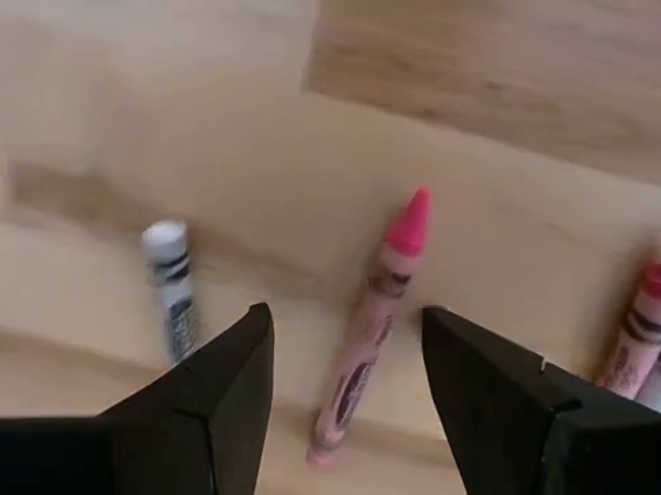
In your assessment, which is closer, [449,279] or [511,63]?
[511,63]

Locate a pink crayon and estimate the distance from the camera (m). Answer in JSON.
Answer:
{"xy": [366, 332], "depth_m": 0.113}

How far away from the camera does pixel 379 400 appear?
131 mm

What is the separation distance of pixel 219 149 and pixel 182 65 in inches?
0.70

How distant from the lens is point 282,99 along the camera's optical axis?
87 millimetres

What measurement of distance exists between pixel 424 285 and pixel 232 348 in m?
0.05

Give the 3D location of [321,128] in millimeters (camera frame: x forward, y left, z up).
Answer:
(90, 2, 24)

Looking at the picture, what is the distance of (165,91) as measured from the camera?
3.47 inches

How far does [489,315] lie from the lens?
0.11 metres

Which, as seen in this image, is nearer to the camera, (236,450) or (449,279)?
(236,450)

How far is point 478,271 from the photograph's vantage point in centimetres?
10.5

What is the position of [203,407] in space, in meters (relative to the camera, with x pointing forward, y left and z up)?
(0.059, 0.017, -0.021)

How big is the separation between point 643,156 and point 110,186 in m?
0.11

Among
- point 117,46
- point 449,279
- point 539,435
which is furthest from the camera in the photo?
point 449,279

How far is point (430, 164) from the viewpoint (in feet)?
0.30

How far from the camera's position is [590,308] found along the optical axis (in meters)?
0.11

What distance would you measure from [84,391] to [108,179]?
80mm

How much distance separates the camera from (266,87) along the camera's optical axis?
8.6cm
